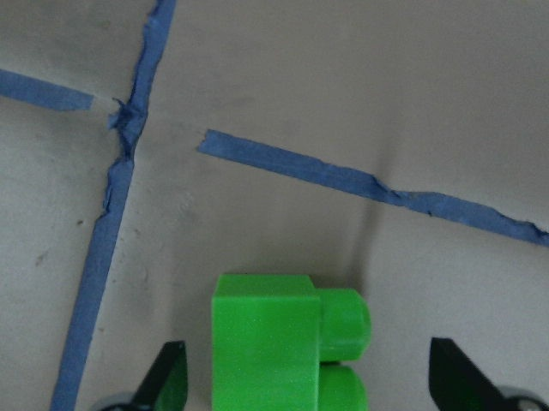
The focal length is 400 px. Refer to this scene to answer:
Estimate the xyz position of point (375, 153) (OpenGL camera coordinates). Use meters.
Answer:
(0.042, 0.022, -0.169)

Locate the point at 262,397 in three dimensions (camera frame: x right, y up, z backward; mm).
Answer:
(-5, -68, -140)

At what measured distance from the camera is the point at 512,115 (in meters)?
0.170

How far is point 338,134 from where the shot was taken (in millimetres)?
167

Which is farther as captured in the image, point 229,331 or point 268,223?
point 268,223

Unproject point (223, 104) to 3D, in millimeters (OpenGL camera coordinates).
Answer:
(-22, 42, -164)

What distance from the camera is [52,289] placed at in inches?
6.60

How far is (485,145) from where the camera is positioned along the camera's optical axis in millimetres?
171

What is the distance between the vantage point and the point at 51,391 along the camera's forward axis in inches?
6.74

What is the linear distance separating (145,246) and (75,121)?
5.8 centimetres

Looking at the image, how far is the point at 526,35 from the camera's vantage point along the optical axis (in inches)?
6.60

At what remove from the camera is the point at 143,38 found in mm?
161

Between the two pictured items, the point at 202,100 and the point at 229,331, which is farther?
the point at 202,100

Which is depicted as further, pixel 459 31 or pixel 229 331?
pixel 459 31

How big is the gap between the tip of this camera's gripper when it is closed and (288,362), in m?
0.022

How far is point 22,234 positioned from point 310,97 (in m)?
0.133

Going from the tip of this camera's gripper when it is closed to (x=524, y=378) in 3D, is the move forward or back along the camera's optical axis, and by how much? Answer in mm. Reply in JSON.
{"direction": "forward", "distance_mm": 20}

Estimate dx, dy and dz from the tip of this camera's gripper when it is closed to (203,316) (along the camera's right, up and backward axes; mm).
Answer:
(-43, 10, -11)

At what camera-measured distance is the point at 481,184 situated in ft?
0.564

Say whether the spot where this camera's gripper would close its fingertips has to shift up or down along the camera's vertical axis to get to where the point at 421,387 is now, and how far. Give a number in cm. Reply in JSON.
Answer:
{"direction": "down", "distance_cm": 2.4}

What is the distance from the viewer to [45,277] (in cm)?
16.7

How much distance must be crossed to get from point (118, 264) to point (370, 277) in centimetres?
10.7

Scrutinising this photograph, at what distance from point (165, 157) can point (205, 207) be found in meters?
0.026

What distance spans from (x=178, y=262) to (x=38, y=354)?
0.237ft
